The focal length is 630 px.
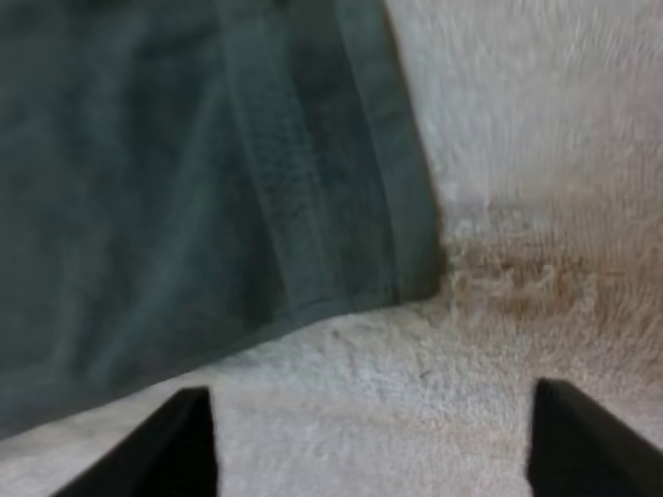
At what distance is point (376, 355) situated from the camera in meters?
0.266

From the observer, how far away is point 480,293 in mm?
253

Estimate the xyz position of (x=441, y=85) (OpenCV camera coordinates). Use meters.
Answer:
(0.041, -0.069, 0.255)

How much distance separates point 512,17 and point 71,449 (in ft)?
0.922

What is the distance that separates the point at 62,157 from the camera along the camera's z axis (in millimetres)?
293

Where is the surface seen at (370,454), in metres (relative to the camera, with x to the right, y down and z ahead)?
(0.013, 0.082, 0.264)

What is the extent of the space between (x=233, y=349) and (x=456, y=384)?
0.099 metres

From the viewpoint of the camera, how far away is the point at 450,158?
255mm

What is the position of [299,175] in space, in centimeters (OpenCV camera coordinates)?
(-1.7, -3.5, 27.2)

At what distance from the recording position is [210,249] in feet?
0.922

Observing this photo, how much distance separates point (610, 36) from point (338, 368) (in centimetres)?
16.8

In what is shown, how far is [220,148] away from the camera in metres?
0.278

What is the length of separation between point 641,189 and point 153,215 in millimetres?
201

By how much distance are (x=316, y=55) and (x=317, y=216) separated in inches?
2.69

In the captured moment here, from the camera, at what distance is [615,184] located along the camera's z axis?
23.8cm

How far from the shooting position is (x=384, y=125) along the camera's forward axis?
0.866 ft

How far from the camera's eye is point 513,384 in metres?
0.250

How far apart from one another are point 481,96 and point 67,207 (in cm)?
19.1
